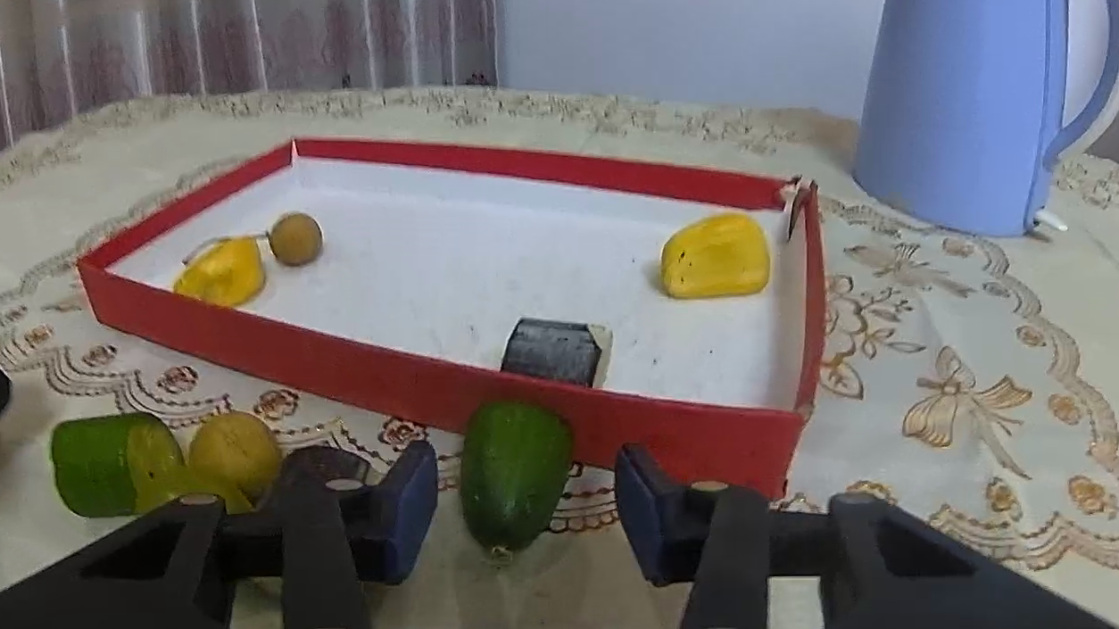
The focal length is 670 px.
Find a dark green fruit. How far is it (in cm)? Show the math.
Position in the image: (518, 454)
Opposite edges: (460, 469), (563, 489)
Span in pixels = √((563 − 460)² + (489 − 469)²) = 105 px
Actual span ≈ 2.9 cm
Distance = focal length × actual span ÷ span in pixels = 670 × 2.9 ÷ 105 = 18.5 cm
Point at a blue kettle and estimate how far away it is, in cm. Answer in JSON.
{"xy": [964, 136], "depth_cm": 35.0}
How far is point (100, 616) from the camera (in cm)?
5.3
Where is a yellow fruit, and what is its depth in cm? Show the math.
Position in the image: (721, 253)
Opposite edges: (712, 216), (717, 295)
Span in pixels = √((717 − 712)² + (295 − 216)²) = 79 px
Actual span ≈ 3.5 cm
Distance = focal length × actual span ÷ span in pixels = 670 × 3.5 ÷ 79 = 29.7 cm
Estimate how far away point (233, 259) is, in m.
0.28
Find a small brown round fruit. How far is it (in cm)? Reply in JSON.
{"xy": [294, 237], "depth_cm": 31.2}
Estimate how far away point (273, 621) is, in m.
0.14
